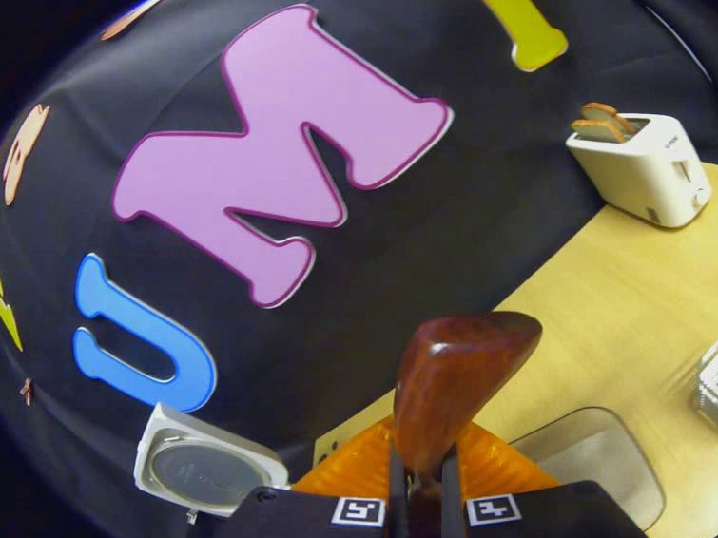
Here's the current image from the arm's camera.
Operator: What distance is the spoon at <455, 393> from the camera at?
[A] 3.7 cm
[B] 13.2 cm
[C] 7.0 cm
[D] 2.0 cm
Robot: C
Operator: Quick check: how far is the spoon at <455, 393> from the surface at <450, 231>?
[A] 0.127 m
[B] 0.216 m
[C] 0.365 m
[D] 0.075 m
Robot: C
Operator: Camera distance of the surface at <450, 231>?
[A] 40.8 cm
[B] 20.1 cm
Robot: A
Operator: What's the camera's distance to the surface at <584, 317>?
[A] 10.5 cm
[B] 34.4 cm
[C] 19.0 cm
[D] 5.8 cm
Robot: B
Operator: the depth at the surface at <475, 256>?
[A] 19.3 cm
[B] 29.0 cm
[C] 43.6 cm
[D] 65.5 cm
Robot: C
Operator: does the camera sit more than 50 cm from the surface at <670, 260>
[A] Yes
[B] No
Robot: B
